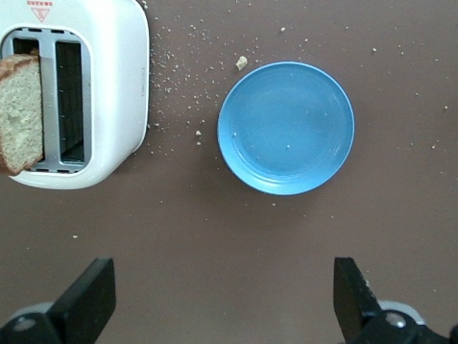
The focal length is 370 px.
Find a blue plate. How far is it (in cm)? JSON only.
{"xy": [287, 129], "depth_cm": 55.4}
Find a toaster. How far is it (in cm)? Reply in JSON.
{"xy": [110, 74], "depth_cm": 37.9}
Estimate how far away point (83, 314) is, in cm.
12.2
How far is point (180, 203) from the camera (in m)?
0.580
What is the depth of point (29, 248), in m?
0.588
